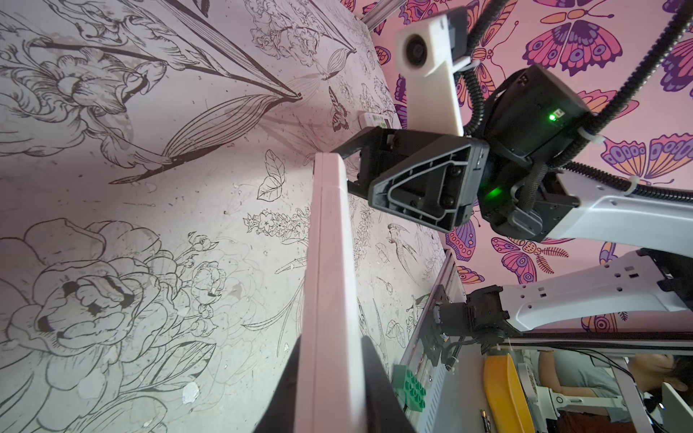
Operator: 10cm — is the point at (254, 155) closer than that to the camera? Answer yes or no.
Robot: no
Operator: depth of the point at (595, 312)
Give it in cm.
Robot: about 34.9cm
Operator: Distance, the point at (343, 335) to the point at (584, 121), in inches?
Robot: about 10.2in
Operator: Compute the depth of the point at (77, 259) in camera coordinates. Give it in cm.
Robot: about 14.8cm
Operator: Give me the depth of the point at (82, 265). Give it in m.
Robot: about 0.149m
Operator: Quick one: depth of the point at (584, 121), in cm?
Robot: about 19.7cm
